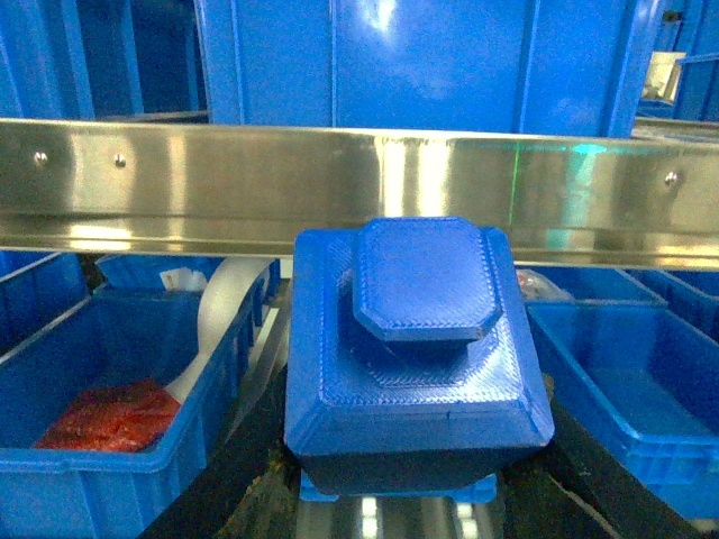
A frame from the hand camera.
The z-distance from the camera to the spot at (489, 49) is 32.2cm.
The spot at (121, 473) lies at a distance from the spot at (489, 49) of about 58.4cm.
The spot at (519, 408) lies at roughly 6.7cm from the camera.
